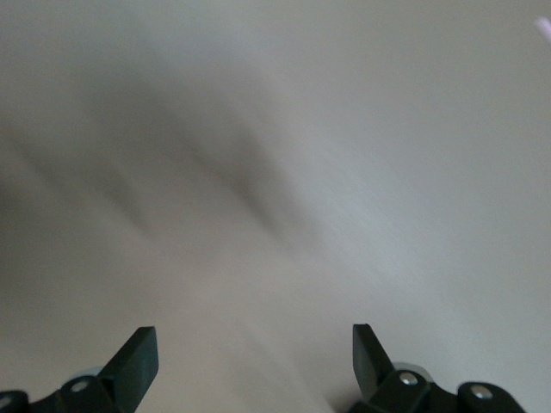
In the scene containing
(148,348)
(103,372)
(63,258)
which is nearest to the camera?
(103,372)

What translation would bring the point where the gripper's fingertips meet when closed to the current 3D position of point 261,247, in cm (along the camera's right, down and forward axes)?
(-0.2, -2.9, 9.6)

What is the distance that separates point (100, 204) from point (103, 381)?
6.67 inches

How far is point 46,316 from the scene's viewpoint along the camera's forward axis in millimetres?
269

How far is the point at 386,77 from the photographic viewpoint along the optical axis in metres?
0.234

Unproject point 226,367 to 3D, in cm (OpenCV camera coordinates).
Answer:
(-4.3, 13.7, 28.3)

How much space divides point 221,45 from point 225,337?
0.740 feet

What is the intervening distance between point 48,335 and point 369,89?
320mm

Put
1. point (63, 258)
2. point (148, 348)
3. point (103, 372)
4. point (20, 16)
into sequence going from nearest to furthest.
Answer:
1. point (103, 372)
2. point (148, 348)
3. point (20, 16)
4. point (63, 258)

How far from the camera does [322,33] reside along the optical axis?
0.744ft

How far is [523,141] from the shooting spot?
0.245 meters

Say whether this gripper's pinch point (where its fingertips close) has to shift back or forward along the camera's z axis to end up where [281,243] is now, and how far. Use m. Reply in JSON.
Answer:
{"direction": "forward", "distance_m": 0.096}

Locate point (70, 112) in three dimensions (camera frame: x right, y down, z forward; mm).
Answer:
(-147, -68, 234)

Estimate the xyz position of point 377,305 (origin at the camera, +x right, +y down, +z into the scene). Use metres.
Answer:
(0.082, 0.081, 0.273)

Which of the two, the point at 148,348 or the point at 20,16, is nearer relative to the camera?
the point at 148,348

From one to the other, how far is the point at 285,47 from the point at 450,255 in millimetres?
202

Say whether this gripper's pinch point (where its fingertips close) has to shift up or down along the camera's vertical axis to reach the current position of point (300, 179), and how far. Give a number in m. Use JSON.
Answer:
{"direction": "up", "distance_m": 0.081}

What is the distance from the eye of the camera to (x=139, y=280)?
0.264 m

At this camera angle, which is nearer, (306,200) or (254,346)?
(306,200)

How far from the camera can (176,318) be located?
271mm

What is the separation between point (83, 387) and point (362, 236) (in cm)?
20.5

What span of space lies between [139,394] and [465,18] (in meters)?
0.290

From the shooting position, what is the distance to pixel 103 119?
236 millimetres

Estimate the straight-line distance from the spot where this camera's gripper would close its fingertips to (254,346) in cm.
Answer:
12.9

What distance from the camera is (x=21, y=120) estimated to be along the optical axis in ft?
0.770

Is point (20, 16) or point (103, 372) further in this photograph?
point (20, 16)

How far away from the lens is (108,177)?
9.65 inches
